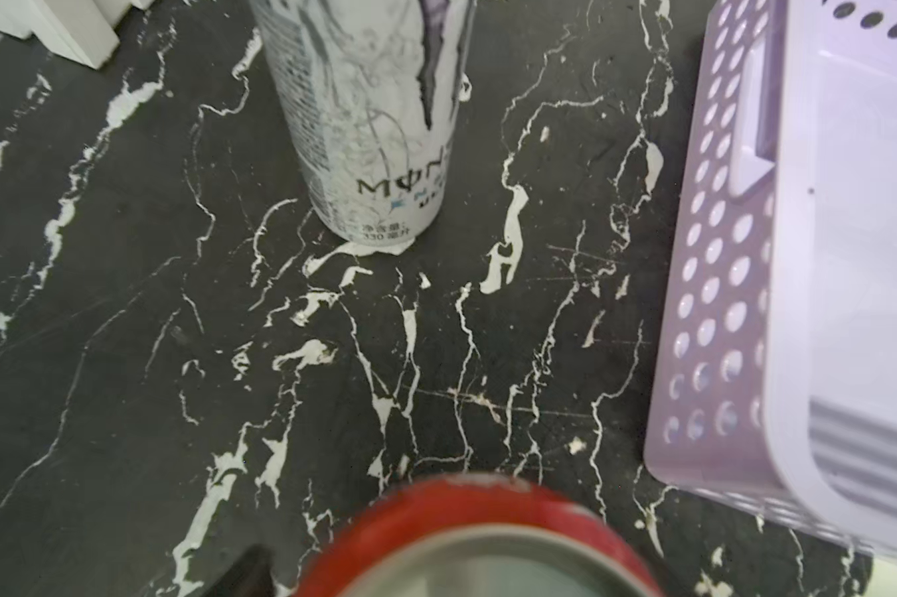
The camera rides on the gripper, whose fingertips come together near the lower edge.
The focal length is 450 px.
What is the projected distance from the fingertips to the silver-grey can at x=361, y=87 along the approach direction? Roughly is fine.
5 cm
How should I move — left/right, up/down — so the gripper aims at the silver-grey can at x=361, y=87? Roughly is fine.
left by 2 cm, up by 9 cm
